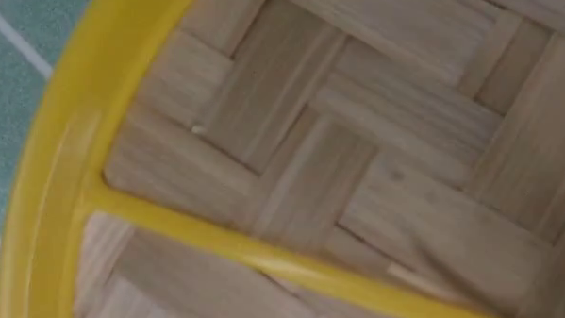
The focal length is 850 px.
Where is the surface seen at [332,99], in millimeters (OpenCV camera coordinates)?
(8, -10, 141)

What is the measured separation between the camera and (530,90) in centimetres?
13.3

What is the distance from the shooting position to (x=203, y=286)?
14.4 centimetres

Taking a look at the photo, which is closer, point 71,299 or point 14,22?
point 71,299

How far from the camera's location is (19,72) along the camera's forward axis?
230mm

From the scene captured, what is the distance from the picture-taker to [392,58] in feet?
0.462

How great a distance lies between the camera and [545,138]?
13.3 centimetres

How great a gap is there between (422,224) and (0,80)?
138 millimetres

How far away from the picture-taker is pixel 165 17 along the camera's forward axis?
149 mm

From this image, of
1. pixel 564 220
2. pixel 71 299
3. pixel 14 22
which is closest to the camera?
pixel 564 220

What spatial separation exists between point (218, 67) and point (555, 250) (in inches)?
2.46

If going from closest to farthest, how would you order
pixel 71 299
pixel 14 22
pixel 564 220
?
1. pixel 564 220
2. pixel 71 299
3. pixel 14 22

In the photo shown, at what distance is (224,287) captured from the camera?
0.470 feet

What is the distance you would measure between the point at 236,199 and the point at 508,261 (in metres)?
0.045

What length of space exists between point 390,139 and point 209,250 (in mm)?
35

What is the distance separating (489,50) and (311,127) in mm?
32

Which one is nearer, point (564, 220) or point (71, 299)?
point (564, 220)

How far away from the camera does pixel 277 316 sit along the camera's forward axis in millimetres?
141

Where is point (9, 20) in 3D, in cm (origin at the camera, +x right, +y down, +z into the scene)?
(-7.0, -3.6, 23.0)

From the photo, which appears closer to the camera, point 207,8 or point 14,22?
point 207,8

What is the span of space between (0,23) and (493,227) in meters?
0.151

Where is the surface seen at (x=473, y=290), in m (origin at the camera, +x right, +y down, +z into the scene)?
(0.030, 0.021, 0.134)

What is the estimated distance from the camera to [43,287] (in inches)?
6.05
